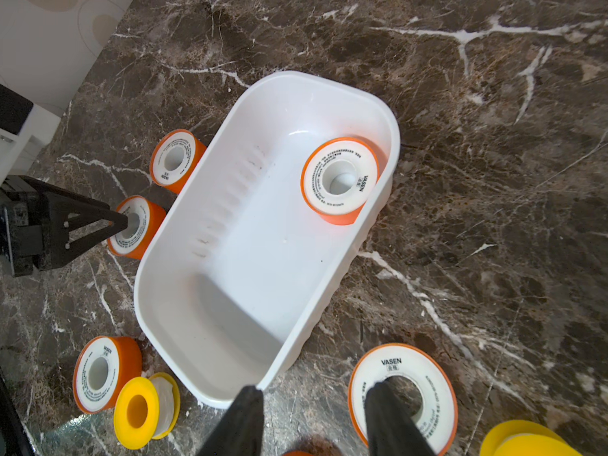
<question>find the forward offset of the orange sealing tape spool at pixel (110, 358) from the fingertips along the gripper's axis
a) 49 mm
b) 144 mm
c) 84 mm
d) 246 mm</question>
<answer>b) 144 mm</answer>
<question>How far does the hand have to reach forward to get level with the yellow spool at pixel (137, 409)?
a) 781 mm
b) 404 mm
c) 209 mm
d) 108 mm</question>
<answer>d) 108 mm</answer>
<question>In the wrist view, how should the gripper be shifted to sit in line with the yellow spool at pixel (137, 409)?
a) 175 mm left; 169 mm up
b) 175 mm right; 169 mm down
c) 175 mm left; 169 mm down
d) 175 mm right; 169 mm up</question>
<answer>c) 175 mm left; 169 mm down</answer>
<question>quick check: the orange sealing tape spool at pixel (110, 358) left or right of the tool tip
a) right
b) left</question>
<answer>b) left</answer>
